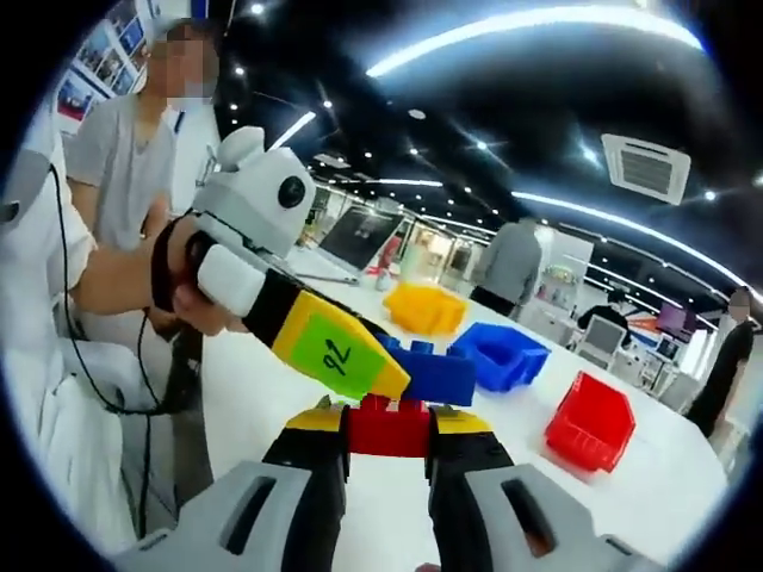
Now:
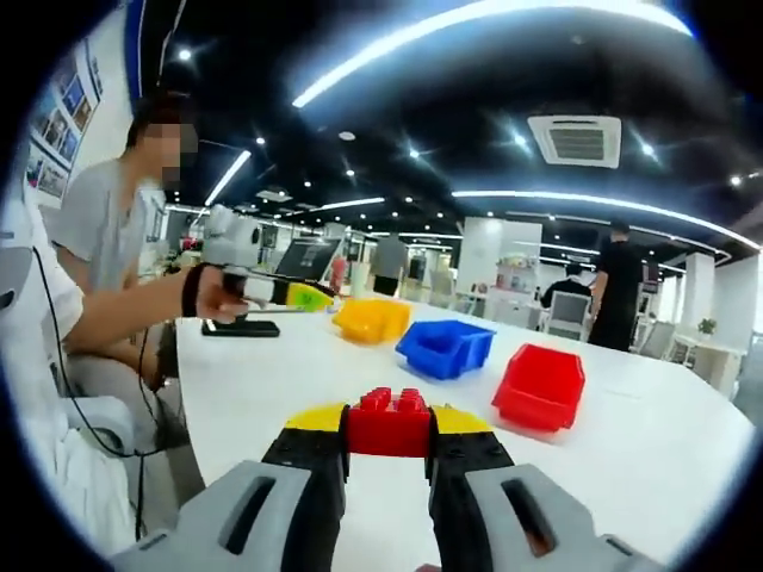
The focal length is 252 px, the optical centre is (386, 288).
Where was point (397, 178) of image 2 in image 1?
[459, 166]
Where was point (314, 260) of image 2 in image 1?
[371, 232]
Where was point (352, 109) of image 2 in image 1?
[426, 88]
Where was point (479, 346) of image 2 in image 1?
[535, 363]
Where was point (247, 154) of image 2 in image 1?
[311, 115]
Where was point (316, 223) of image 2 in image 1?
[369, 195]
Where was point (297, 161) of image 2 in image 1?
[362, 130]
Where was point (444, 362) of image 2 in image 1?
[500, 375]
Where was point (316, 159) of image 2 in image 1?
[381, 131]
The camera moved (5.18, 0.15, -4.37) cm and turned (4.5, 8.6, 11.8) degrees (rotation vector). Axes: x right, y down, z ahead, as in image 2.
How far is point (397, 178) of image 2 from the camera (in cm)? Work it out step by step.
Match in image 1: (459, 166)
Lens distortion: too large to triangulate
Estimated depth: about 416.2 cm
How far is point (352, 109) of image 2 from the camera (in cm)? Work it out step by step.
Match in image 1: (426, 88)
Lens distortion: too large to triangulate
Estimated depth: about 237.6 cm
